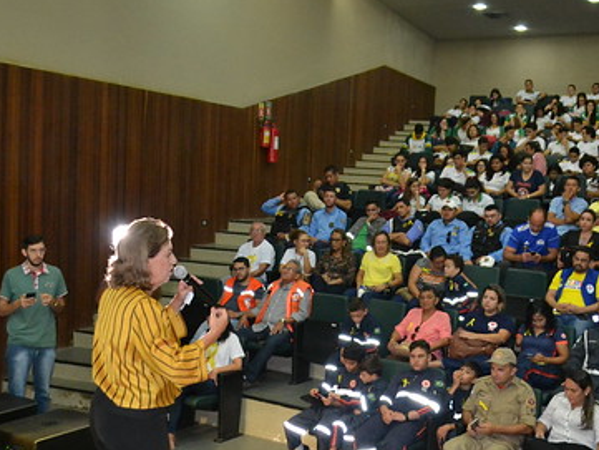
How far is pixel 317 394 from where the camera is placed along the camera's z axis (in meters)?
5.42

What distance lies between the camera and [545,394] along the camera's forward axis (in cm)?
513

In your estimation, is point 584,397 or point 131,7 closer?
point 584,397

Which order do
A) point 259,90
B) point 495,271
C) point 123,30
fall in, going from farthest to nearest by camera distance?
point 259,90 → point 123,30 → point 495,271

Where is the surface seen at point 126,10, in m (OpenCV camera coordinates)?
(-1.75, -2.20, 8.10)

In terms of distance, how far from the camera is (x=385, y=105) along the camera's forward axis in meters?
14.1

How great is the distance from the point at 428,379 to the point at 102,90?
4569 mm

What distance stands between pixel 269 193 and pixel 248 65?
67.8 inches

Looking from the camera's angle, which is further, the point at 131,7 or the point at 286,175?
the point at 286,175

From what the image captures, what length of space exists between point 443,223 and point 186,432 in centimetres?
326

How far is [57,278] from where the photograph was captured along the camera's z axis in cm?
612

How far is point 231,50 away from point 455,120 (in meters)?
4.83

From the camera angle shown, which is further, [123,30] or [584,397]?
[123,30]

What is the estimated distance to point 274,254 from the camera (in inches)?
309

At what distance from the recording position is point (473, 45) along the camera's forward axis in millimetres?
16443

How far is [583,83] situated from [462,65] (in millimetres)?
2645

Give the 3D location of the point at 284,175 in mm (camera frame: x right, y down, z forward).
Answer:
(-198, -703, 10851)

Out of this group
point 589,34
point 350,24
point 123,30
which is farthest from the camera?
point 589,34

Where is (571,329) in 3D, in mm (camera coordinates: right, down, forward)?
(2073, 798, 5590)

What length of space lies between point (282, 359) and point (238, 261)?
986mm

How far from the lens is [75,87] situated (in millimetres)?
7482

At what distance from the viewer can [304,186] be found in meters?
11.3

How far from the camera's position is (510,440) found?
15.1 ft
